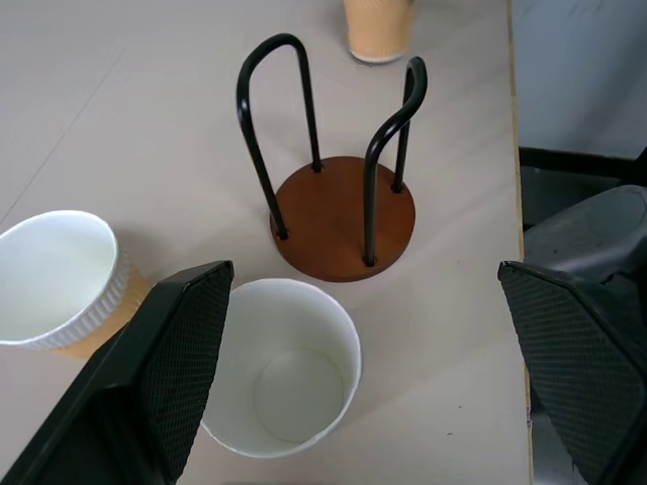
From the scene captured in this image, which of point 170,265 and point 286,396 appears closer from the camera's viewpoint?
point 286,396

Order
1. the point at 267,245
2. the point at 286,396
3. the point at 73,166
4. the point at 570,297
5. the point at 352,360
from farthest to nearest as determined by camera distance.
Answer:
the point at 73,166, the point at 267,245, the point at 286,396, the point at 352,360, the point at 570,297

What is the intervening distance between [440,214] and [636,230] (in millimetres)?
181

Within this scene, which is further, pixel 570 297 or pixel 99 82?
pixel 99 82

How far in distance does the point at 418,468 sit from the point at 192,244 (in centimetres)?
21.0

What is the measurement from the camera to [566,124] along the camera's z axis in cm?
88.8

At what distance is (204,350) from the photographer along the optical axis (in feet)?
0.27

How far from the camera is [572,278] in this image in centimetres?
8.1

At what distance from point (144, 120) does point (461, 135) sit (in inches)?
11.19

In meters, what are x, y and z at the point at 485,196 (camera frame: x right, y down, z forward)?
(0.120, -0.035, 0.293)

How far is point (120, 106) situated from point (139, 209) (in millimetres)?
133

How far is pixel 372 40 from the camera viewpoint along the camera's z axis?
357 millimetres

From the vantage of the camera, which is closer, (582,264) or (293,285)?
(293,285)

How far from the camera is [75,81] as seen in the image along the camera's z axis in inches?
16.03

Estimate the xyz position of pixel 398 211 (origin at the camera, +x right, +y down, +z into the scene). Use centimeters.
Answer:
(5.4, -2.3, 28.5)

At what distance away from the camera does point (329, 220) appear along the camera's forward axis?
0.29 metres

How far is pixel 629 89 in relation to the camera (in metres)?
0.81

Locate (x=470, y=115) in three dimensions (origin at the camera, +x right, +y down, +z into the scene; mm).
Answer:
(123, -108, 332)

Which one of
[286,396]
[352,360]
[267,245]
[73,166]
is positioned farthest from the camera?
[73,166]

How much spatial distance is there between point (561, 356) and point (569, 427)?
0.044ft

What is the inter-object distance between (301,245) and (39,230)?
15.5 centimetres

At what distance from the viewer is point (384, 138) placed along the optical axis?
0.17 meters

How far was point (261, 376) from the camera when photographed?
0.23 meters
